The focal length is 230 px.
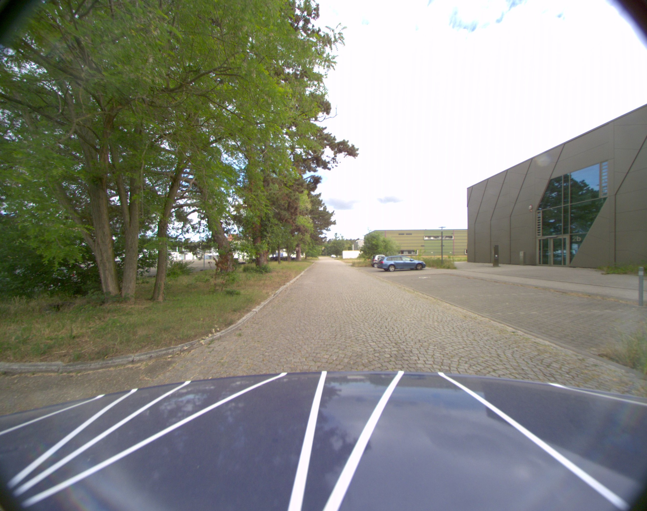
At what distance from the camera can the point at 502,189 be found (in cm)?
2424

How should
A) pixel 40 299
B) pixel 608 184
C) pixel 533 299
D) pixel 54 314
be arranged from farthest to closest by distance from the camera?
pixel 608 184
pixel 533 299
pixel 40 299
pixel 54 314

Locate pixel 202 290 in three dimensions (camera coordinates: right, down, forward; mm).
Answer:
(-5440, 1428, 10076)

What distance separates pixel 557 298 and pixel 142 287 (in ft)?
45.7

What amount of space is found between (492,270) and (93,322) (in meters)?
23.5

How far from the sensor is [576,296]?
8275 mm

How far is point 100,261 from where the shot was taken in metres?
5.70

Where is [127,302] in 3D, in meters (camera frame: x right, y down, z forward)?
(-5.13, 1.14, 5.92)

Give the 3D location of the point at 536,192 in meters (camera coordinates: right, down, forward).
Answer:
(19.05, -5.86, 20.48)

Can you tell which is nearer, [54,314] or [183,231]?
[54,314]

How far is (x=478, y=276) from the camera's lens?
15.5 meters

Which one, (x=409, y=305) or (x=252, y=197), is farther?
(x=409, y=305)

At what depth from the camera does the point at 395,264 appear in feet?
69.4

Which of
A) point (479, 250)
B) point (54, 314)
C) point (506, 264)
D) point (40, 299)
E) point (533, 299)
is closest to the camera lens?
point (54, 314)

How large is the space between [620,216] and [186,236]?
29618mm

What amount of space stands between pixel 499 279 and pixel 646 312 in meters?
7.29

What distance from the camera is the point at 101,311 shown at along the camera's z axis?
5.71 meters

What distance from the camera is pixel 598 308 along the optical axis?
22.7 ft

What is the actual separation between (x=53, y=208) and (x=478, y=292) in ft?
43.3

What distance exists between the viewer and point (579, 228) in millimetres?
35324

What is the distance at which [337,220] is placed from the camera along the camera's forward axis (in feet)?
151

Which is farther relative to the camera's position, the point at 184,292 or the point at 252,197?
the point at 184,292

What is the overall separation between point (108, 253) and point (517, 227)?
29884mm
